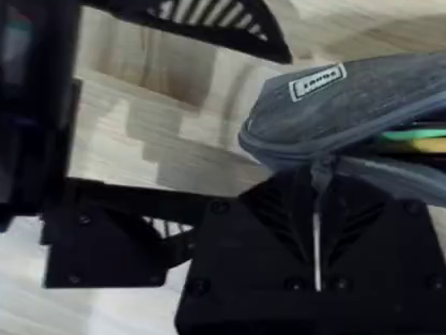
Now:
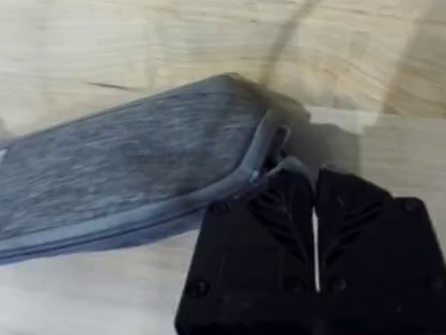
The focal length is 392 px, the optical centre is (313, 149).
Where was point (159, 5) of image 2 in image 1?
out of view
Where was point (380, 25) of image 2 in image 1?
out of view
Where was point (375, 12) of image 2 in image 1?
out of view
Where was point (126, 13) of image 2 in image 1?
out of view
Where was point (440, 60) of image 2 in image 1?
out of view
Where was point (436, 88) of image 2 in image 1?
out of view
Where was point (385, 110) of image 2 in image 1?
out of view
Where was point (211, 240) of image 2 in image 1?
on the gripper
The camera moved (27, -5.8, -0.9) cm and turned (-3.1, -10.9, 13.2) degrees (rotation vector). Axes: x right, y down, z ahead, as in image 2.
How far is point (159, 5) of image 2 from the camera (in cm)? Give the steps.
Match in image 1: out of view, so can't triangulate
Depth by eye ≈ 24.3 cm
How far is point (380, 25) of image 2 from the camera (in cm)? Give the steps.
Match in image 1: out of view, so can't triangulate
Depth by eye ≈ 22.3 cm
